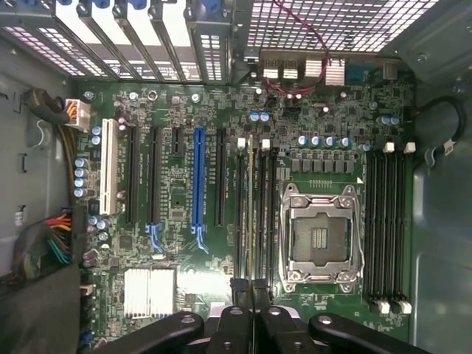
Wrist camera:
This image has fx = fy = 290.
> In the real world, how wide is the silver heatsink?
Roughly 0.046 meters.
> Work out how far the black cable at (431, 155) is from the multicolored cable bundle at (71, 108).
Roughly 0.320 meters.
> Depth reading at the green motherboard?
Roughly 0.274 meters.
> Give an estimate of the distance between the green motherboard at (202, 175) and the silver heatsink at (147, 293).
Roughly 0.119 meters.
